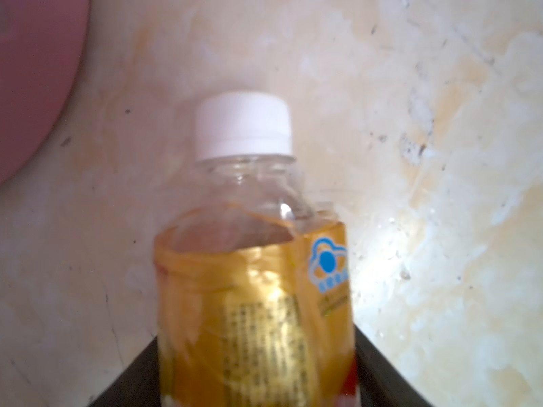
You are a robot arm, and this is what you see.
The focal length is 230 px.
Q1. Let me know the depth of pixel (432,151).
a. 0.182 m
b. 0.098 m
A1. b. 0.098 m

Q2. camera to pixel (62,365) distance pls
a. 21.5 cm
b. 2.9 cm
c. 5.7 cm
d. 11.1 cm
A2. d. 11.1 cm

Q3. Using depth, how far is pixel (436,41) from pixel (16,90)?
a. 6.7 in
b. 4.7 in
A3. a. 6.7 in

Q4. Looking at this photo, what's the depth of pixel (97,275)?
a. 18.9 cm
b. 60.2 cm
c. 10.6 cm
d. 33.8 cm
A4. c. 10.6 cm

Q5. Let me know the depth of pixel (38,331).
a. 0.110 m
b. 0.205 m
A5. a. 0.110 m

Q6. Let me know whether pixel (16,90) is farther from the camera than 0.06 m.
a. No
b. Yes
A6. b. Yes

